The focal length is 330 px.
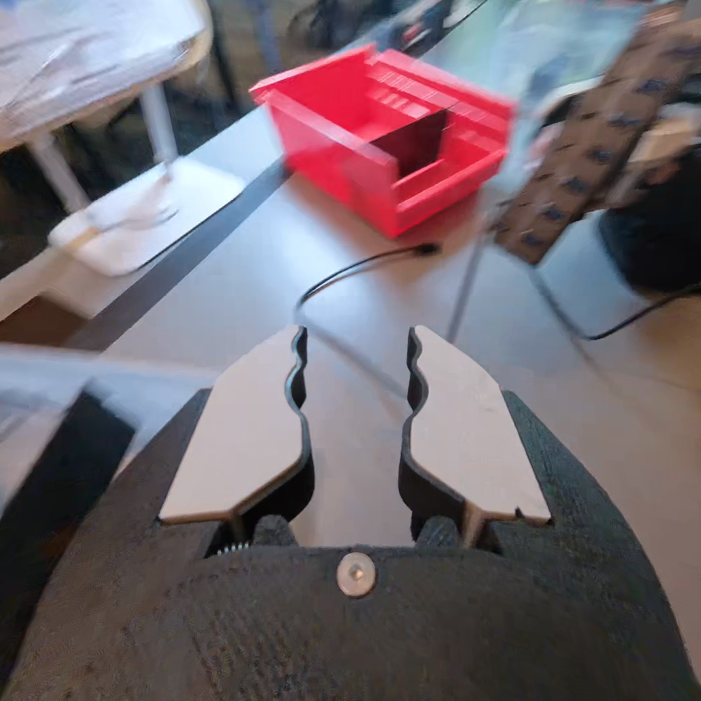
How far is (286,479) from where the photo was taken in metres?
0.068

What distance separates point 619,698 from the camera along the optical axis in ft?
0.125

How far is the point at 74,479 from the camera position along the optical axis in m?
0.237

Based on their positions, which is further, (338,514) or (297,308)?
(297,308)

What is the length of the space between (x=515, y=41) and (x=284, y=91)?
0.436m

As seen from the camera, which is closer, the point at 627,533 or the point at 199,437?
the point at 627,533

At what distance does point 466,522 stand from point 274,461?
1.63 inches

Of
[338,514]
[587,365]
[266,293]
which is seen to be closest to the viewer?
[338,514]

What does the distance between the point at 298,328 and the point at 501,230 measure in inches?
8.71

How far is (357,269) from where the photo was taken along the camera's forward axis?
0.403m

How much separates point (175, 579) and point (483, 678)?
0.044 m

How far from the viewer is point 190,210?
1.543 ft

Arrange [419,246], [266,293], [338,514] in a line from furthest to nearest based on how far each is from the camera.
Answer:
[419,246], [266,293], [338,514]

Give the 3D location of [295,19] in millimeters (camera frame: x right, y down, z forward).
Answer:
(-512, -3118, 3089)

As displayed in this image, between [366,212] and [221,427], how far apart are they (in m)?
0.410

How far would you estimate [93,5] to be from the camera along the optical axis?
0.320 m

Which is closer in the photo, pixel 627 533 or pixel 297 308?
pixel 627 533

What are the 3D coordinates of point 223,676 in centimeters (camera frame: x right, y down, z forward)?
(-1.6, 4.0, 4.0)

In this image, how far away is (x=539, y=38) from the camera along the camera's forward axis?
1.816ft

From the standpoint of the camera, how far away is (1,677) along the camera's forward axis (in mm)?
201

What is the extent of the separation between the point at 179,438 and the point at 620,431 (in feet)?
1.155

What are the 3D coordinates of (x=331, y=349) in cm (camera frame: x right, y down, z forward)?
(-2.0, -0.1, 34.2)

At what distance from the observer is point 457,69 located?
2.366 ft
